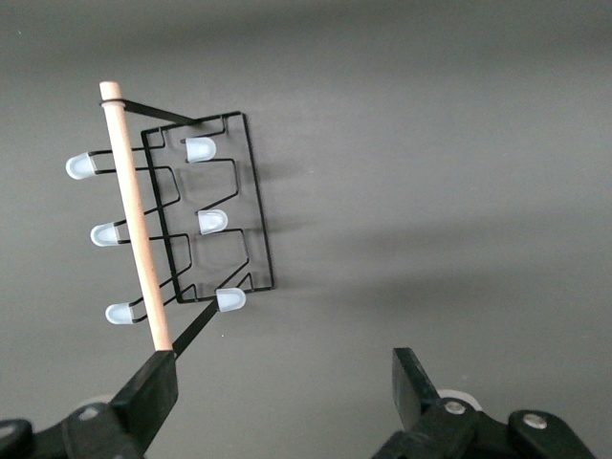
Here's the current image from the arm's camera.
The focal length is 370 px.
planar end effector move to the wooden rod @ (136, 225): Left 13 cm / up 6 cm.
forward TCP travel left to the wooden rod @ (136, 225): 14 cm.
